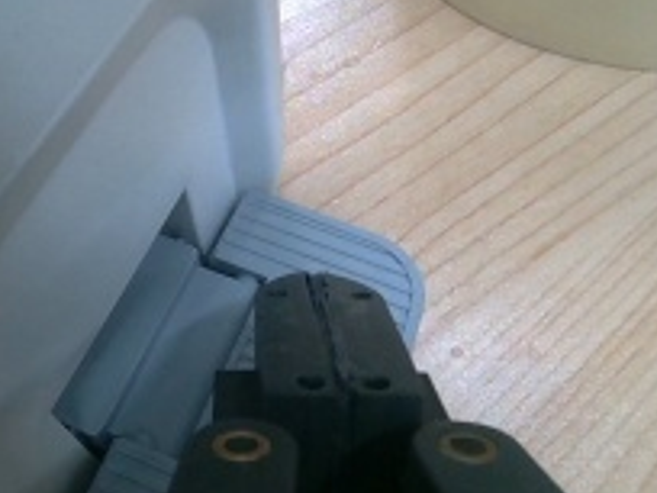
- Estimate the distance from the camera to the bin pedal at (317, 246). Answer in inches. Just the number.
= 4.7
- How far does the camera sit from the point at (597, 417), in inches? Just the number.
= 4.9
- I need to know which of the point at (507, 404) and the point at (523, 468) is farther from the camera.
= point at (507, 404)
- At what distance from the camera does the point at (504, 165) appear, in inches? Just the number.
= 6.1
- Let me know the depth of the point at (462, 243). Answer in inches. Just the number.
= 5.7
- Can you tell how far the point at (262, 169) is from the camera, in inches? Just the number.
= 4.9
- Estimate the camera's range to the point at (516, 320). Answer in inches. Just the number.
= 5.3
